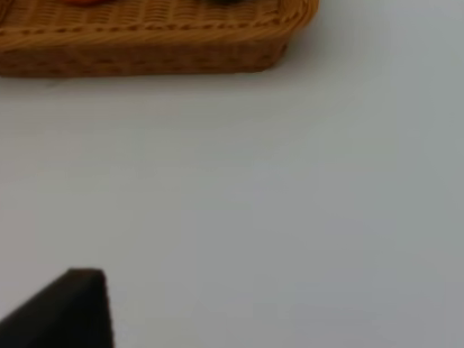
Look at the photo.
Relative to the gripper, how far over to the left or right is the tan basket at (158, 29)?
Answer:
left: 12.1 centimetres
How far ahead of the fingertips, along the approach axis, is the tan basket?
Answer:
about 38.1 centimetres
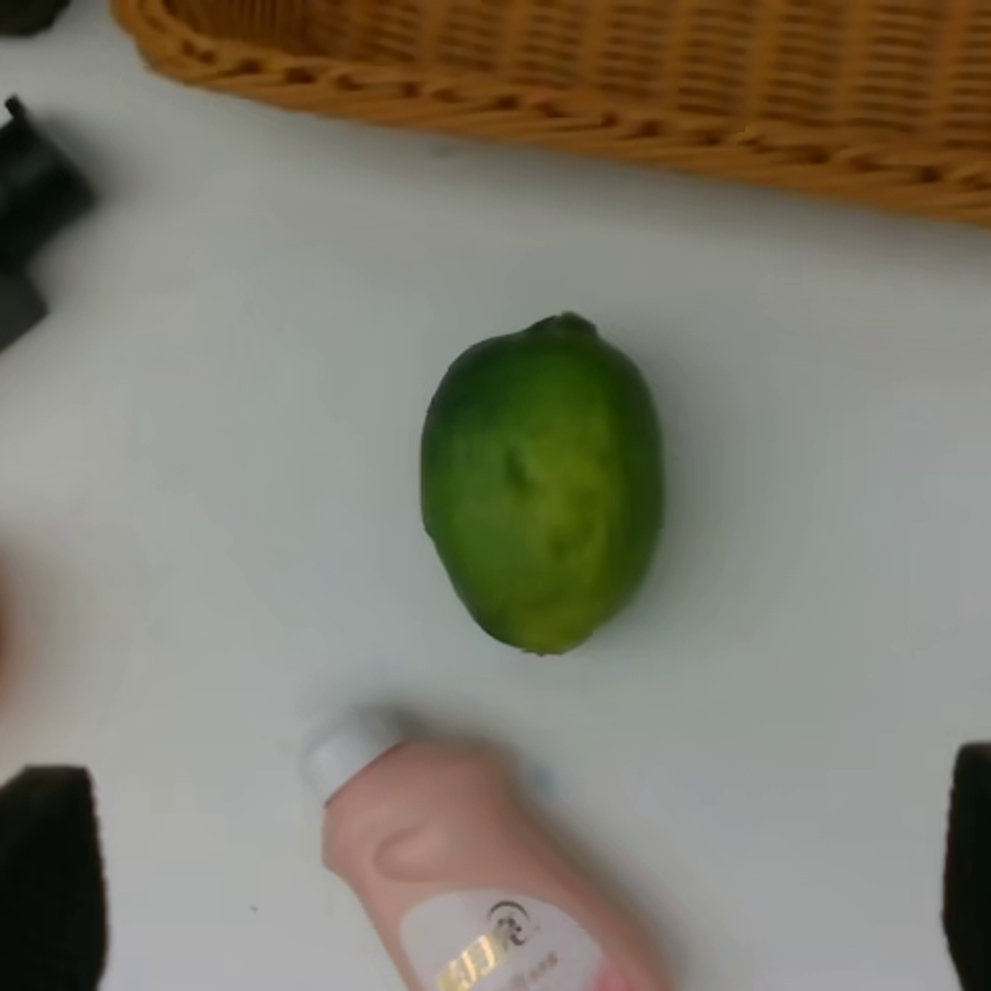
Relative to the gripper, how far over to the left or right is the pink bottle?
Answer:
left: 0.6 centimetres
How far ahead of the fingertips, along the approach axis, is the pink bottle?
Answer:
about 14.9 centimetres
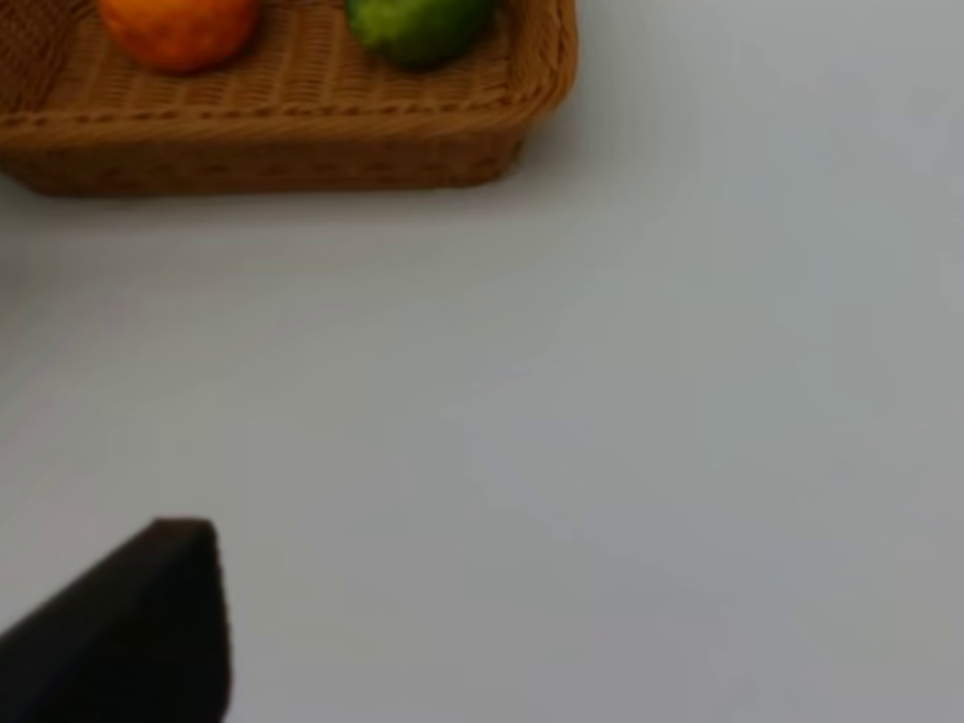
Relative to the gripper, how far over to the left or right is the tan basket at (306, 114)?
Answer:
left: 12.2 centimetres
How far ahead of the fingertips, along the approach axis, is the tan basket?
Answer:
about 38.2 centimetres
